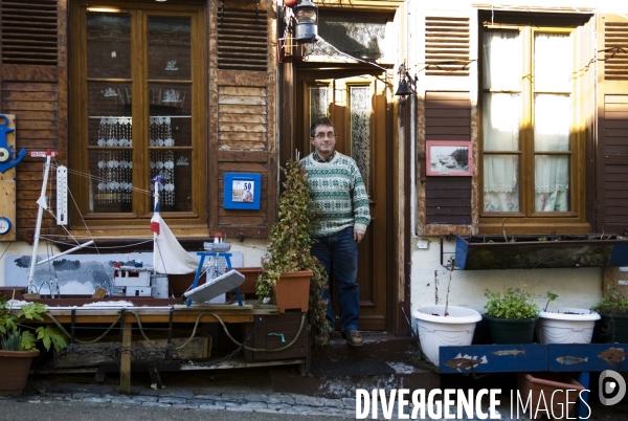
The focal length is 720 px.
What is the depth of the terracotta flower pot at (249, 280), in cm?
594.1
